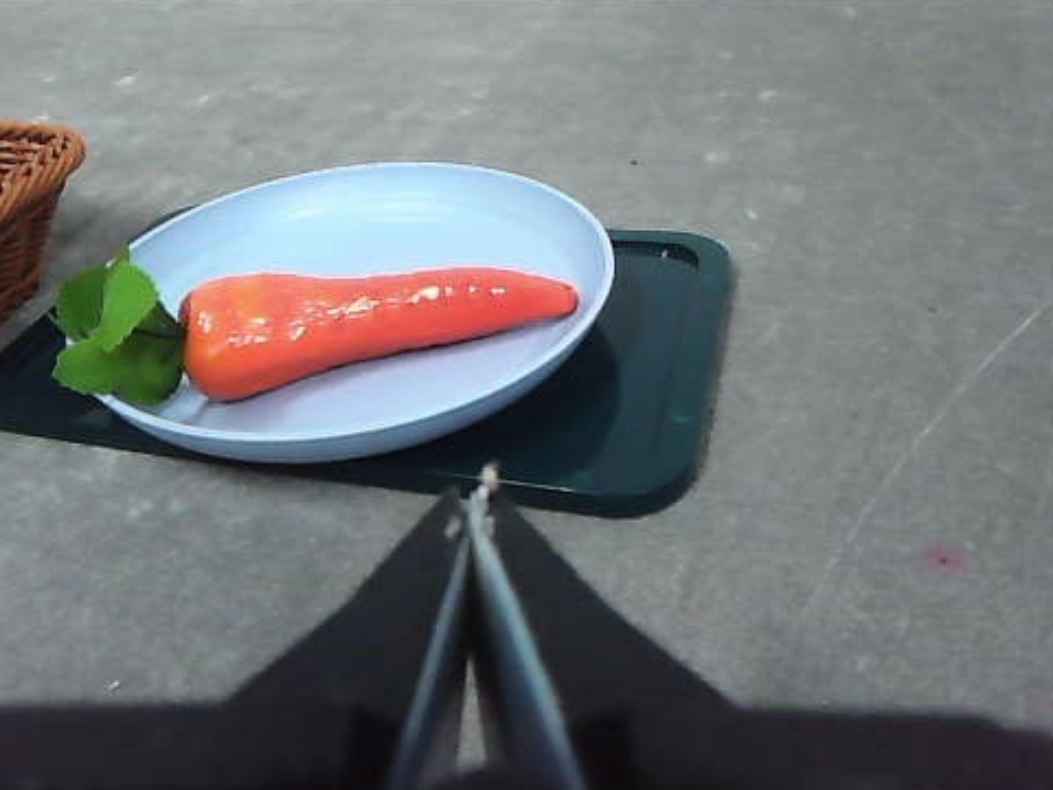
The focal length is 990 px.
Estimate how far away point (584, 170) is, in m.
0.49
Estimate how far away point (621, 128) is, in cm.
53.2
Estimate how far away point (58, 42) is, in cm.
76.1
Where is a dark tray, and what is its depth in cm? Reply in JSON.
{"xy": [608, 437], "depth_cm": 31.8}
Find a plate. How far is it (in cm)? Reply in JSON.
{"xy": [382, 216], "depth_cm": 43.6}
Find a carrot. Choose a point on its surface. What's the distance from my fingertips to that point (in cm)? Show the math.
Where the fingertips would meet: at (479, 561), depth ≈ 12.3 cm
Carrot: at (262, 328), depth ≈ 32.8 cm
Ahead = object depth - fingertip depth = 32.8 - 12.3 = 20.5 cm
Right of the fingertips ≈ -7.0 cm
Down from the fingertips ≈ -2.8 cm
Straight-line distance = √(ahead² + right² + down²) = √(20.5² + (-7.0)² + (-2.8)²) = 21.8 cm
